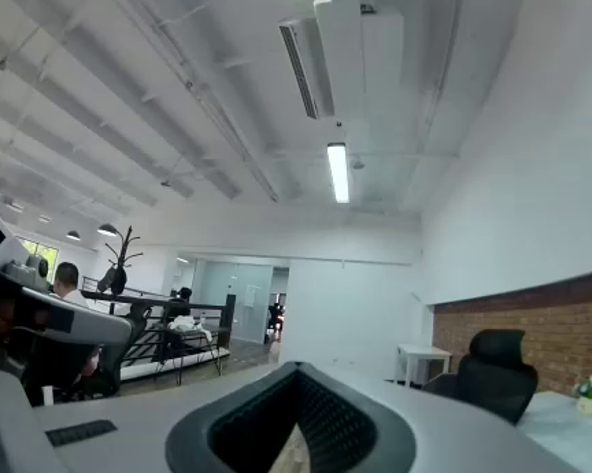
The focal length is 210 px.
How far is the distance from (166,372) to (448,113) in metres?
4.477

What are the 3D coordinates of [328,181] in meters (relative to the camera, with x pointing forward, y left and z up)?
(3.587, -0.557, 0.961)

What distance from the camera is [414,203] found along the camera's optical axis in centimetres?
325.7

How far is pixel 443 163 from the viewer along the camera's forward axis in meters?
2.277

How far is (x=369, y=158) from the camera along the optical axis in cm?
276.0

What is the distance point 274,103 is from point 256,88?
27.7 cm

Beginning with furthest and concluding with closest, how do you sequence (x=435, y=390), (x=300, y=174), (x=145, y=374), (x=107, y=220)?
1. (x=107, y=220)
2. (x=300, y=174)
3. (x=145, y=374)
4. (x=435, y=390)

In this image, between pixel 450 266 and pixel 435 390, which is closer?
pixel 435 390

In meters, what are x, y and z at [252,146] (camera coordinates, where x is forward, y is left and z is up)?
(2.998, 0.637, 1.358)

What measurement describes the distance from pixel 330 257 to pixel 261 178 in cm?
186.0

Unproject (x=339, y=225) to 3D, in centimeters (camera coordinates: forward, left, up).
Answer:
(387.0, -80.9, 21.4)

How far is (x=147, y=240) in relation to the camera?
5.300m

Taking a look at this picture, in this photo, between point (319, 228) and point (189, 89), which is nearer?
point (189, 89)

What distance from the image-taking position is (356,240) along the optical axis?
3675 millimetres

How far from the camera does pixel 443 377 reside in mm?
1054

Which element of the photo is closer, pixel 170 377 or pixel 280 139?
pixel 170 377

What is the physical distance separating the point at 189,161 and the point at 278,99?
2.044 m

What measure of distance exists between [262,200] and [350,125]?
2642mm

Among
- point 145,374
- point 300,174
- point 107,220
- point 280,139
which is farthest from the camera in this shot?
point 107,220

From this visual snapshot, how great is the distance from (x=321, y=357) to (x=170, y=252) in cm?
450.7

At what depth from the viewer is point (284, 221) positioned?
4224 millimetres

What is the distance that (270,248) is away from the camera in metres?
4.084

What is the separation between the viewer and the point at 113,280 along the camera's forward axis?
1564 mm
